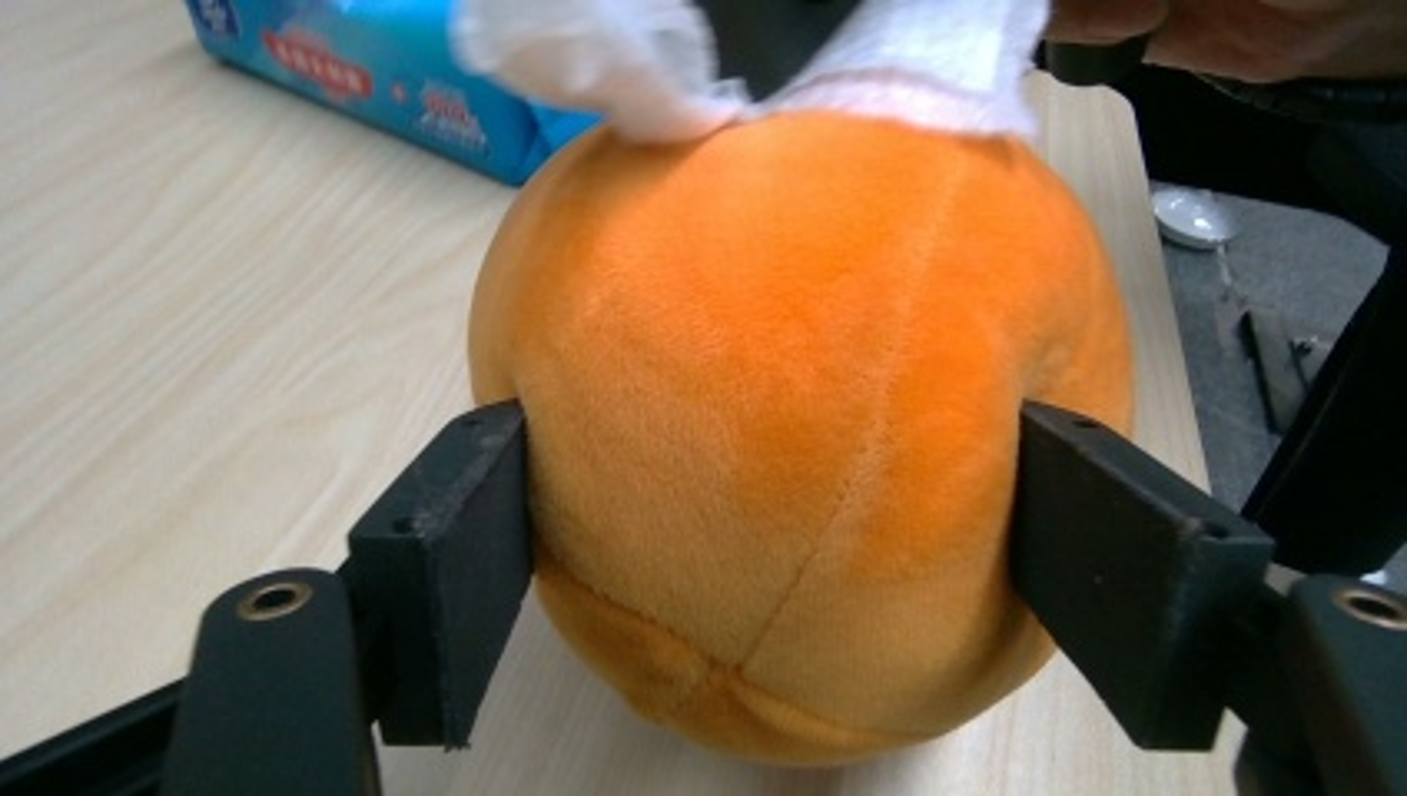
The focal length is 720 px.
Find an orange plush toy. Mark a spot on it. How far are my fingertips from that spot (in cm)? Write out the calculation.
Where the fingertips would meet: at (764, 446), depth ≈ 11.4 cm
Orange plush toy: at (798, 280), depth ≈ 7.8 cm
Forward = object depth - fingertip depth = 7.8 - 11.4 = -3.6 cm
Right of the fingertips ≈ 0.1 cm
Down from the fingertips ≈ -2.0 cm
Distance = √(forward² + right² + down²) = √((-3.6)² + 0.1² + (-2.0)²) = 4.1 cm
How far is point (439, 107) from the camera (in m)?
0.265
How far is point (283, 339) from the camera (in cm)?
22.0
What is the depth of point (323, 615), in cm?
6.2
